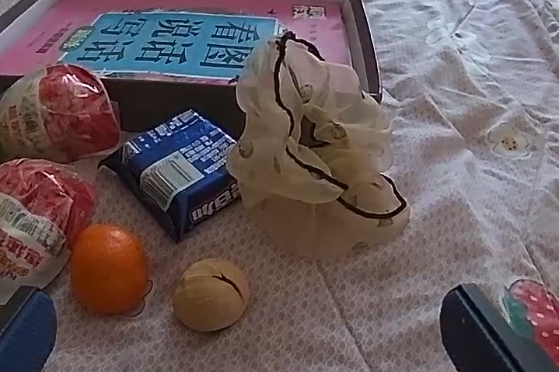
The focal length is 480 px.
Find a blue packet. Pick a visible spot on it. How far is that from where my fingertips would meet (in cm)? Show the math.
Where the fingertips would meet: at (256, 285), depth ≈ 12.9 cm
Blue packet: at (172, 165), depth ≈ 23.6 cm
Ahead = object depth − fingertip depth = 23.6 − 12.9 = 10.7 cm
Right of the fingertips ≈ -4.1 cm
Down from the fingertips ≈ -3.1 cm
Total distance = √(ahead² + right² + down²) = √(10.7² + (-4.1)² + (-3.1)²) = 11.9 cm
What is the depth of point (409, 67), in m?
0.368
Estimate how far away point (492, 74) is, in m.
0.381
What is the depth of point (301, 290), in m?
0.208
